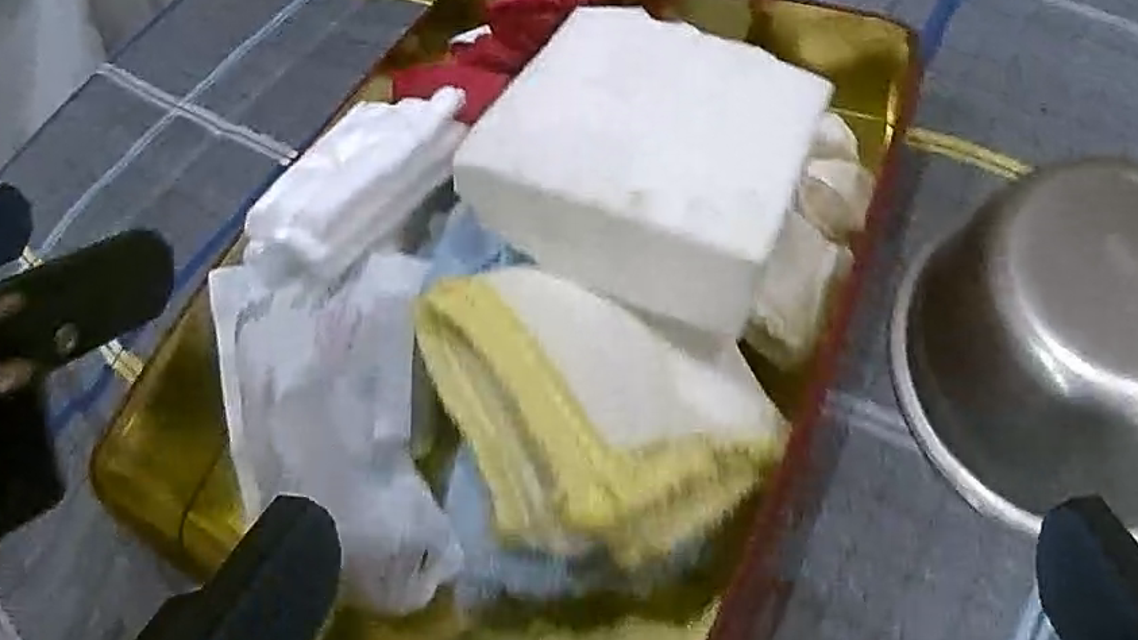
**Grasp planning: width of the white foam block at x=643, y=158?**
Probably around 7.0cm.

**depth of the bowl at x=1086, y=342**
It's about 18.9cm away.

